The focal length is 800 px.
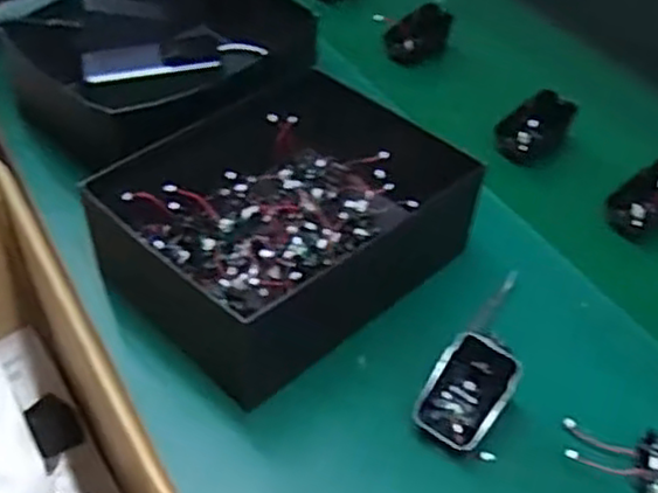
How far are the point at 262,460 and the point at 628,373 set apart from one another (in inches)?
10.28

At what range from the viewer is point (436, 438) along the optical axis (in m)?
0.513

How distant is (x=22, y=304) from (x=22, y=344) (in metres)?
0.047

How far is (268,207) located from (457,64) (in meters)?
0.306

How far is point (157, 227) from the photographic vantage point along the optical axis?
0.591 m

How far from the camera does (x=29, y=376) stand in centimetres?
70.7

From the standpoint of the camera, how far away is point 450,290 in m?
0.599

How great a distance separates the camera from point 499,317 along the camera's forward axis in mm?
587

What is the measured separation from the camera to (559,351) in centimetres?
57.3

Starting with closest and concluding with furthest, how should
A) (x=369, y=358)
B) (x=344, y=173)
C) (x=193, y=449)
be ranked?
(x=193, y=449), (x=369, y=358), (x=344, y=173)

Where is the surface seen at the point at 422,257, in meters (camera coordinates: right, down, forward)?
(0.068, 0.008, 0.590)

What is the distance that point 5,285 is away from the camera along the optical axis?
688mm

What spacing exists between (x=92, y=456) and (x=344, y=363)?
0.876ft

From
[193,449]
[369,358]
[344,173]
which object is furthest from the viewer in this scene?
[344,173]

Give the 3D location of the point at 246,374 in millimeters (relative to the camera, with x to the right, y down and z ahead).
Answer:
(-54, 83, 509)

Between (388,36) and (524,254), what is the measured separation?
0.303 meters

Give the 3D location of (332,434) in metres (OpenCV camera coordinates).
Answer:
(0.002, 0.125, 0.529)

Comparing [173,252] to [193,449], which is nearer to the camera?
[193,449]

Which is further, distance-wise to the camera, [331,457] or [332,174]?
[332,174]

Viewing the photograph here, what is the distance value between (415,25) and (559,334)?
383mm

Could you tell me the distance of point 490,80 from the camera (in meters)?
0.814

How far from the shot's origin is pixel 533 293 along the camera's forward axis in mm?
605

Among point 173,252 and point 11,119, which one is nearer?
point 173,252
